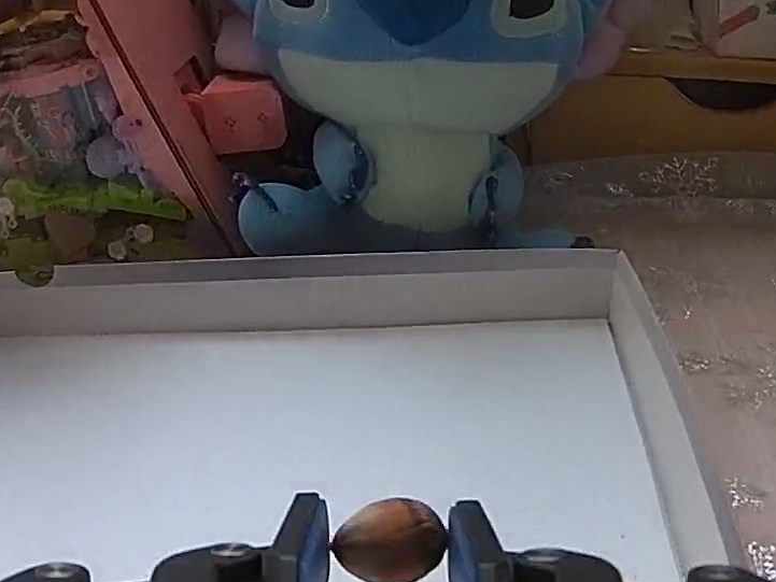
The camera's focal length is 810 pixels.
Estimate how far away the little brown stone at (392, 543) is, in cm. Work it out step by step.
Actual size ≈ 1.7 cm
Endpoints: (362, 508), (422, 579)
Size in the image = √((422 − 362)² + (579 − 508)²) = 93 px
Distance from the camera = focal length × actual size / size in the image = 810 × 1.7 / 93 = 14.8 cm
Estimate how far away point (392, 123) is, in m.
0.336
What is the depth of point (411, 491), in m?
0.257
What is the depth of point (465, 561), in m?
0.106
